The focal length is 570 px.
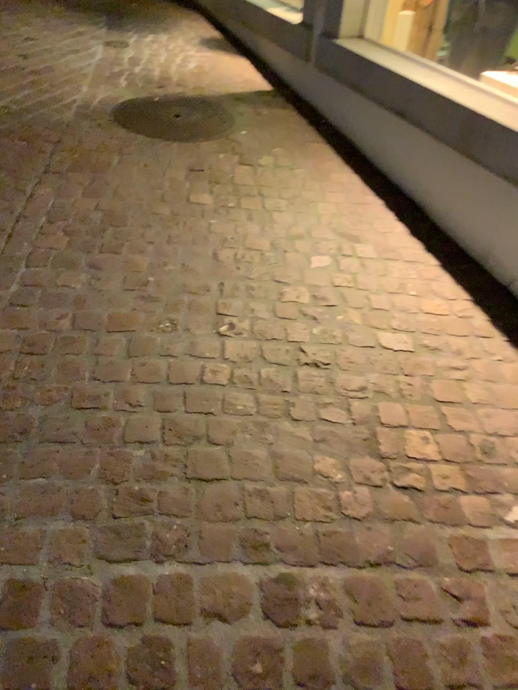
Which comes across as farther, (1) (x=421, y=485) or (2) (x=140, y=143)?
(2) (x=140, y=143)

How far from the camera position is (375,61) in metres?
2.88

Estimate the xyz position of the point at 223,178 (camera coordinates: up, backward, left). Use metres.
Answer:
(0.76, -2.72, 0.16)

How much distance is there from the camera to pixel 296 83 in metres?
3.59

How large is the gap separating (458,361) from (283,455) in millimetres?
768

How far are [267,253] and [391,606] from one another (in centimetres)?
139

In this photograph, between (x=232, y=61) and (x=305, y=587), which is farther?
(x=232, y=61)

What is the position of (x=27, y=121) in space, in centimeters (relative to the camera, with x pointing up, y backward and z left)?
(112, -295, 119)

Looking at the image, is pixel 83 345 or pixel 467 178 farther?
pixel 467 178

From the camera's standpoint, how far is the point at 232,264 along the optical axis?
7.13 ft

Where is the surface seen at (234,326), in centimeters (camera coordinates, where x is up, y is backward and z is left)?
(4, -189, 8)

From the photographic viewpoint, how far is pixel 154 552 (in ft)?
4.12

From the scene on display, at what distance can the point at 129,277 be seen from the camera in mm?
2037

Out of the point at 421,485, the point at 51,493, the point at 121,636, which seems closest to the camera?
the point at 121,636

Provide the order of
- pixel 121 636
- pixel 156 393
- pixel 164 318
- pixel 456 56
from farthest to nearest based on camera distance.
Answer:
pixel 456 56, pixel 164 318, pixel 156 393, pixel 121 636

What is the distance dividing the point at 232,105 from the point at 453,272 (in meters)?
1.93

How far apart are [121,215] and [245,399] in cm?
112

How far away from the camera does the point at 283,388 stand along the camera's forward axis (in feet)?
5.58

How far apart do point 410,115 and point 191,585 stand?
2216mm

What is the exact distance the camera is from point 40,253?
2.10m

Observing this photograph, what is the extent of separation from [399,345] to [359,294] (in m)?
0.29

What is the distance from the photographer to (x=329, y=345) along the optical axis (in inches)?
74.1

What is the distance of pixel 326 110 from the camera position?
3.28 metres
